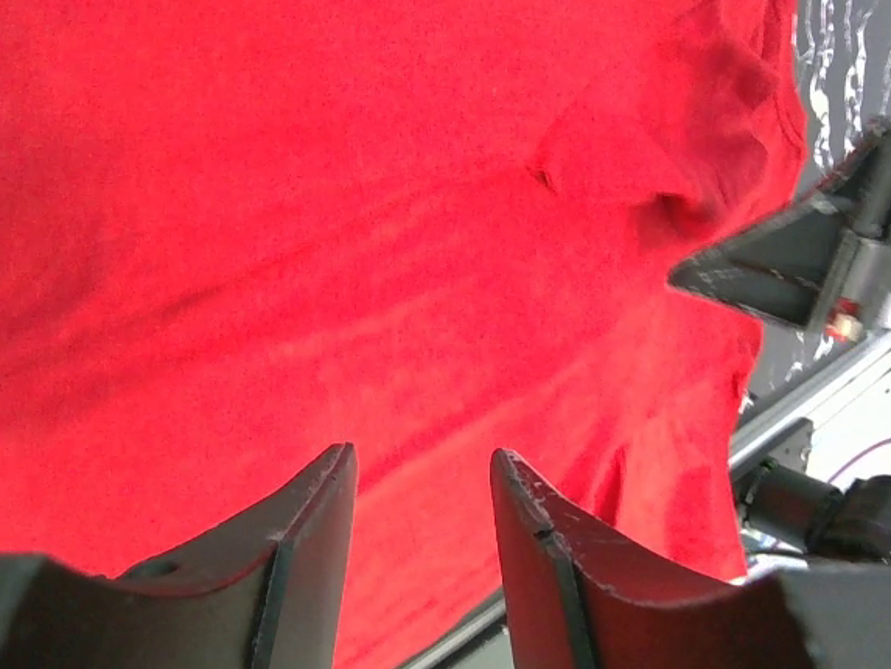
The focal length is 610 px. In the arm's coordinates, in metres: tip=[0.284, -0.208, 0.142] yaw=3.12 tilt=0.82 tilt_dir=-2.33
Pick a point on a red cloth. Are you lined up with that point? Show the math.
Red cloth: at (246, 234)
Spot straight below the gripper: (244, 352)
Offset right in the picture ≈ 0.003 m
Offset up in the picture ≈ 0.047 m
Picture right, in the arm's axes = (cos(yaw), sin(yaw)) = (cos(3.12), sin(3.12)) = (-1.000, 0.022)
Picture up, in the arm's axes = (-sin(yaw), cos(yaw)) = (-0.022, -1.000)
Move = offset right × picture right + offset up × picture up = 0.003 × (-1.000, 0.022) + 0.047 × (-0.022, -1.000) = (-0.004, -0.047) m
Goal = tip + move = (0.284, -0.208) + (-0.004, -0.047) = (0.280, -0.255) m
Distance to move = √((-0.004)² + (-0.047)²) = 0.047 m
Lined up (within 0.02 m)? 0.047 ≥ 0.02, so no
